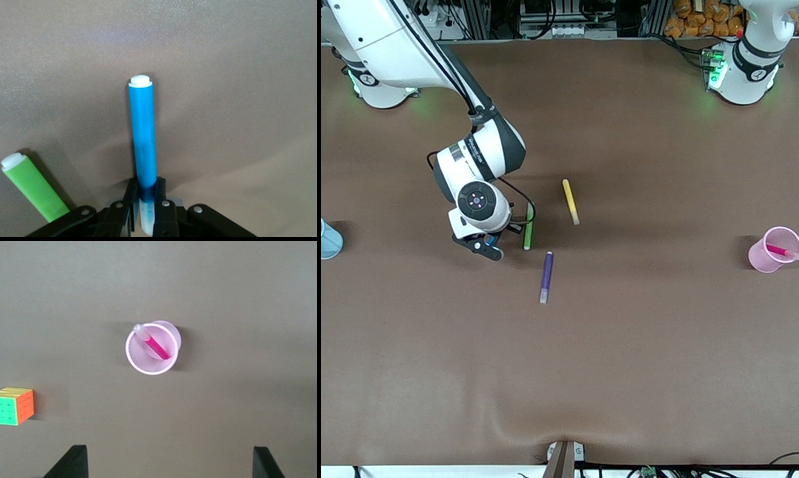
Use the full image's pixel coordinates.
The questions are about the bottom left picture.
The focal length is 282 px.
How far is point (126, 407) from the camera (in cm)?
61.3
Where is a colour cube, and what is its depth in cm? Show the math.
Location: (10, 407)
Edges: (10, 387), (10, 425)
Size in the image = 425 - 387 = 38 px
Actual size ≈ 8.2 cm
Depth = focal length * actual size / size in the image = 282 * 8.2 / 38 = 60.9 cm
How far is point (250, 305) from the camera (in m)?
0.552
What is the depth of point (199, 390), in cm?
59.4
